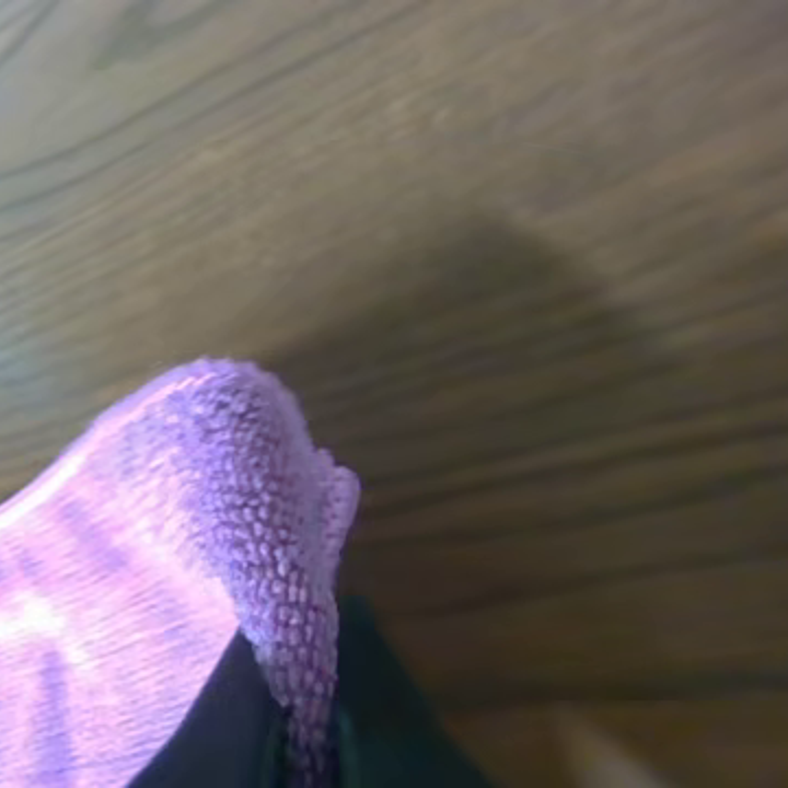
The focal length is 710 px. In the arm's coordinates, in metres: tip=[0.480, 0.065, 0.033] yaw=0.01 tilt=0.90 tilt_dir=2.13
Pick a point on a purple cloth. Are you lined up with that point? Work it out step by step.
Purple cloth: pixel (5, 670)
Where the gripper would land if lowered vertically: (422, 643)
Offset right in the picture: about -0.102 m
Offset up in the picture: about -0.009 m
Picture right, in the arm's axes = (cos(yaw), sin(yaw)) = (cos(0.01), sin(0.01)) = (1.000, 0.010)
Picture up, in the arm's axes = (-sin(yaw), cos(yaw)) = (-0.010, 1.000)
Move = offset right * picture right + offset up * picture up = -0.102 * (1.000, 0.010) + (-0.009) * (-0.010, 1.000) = (-0.102, -0.010) m
New position = tip + move = (0.480, 0.065) + (-0.102, -0.010) = (0.378, 0.055) m
Length of the move = sqrt((-0.102)^2 + (-0.010)^2) = 0.102 m
Lined up (within 0.02 m)? 0.102 >= 0.02, so no
